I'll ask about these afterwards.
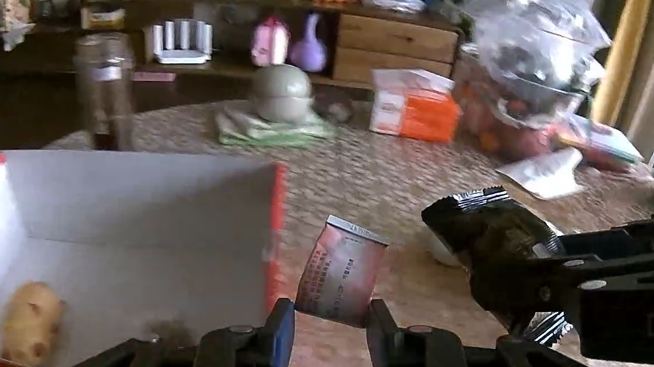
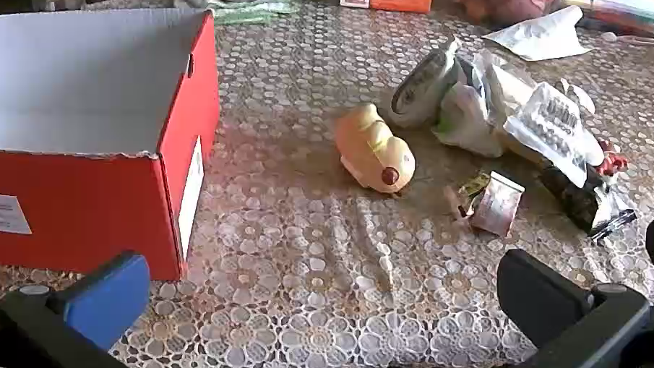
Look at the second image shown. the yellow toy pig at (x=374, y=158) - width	4.7 cm
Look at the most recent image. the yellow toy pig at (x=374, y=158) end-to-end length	8.0 cm
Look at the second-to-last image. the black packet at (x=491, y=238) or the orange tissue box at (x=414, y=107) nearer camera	the black packet
